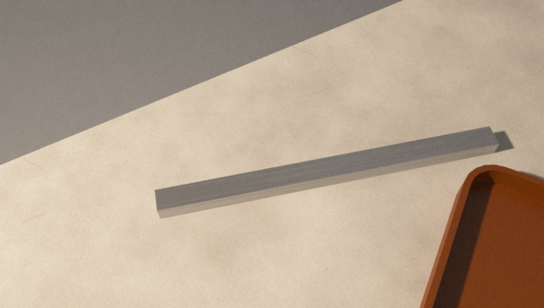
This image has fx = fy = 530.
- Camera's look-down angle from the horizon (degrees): 56°
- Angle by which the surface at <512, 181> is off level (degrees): 90°
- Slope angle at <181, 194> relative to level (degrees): 0°
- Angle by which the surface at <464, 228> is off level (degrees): 0°
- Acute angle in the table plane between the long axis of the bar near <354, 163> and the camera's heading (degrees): 78°
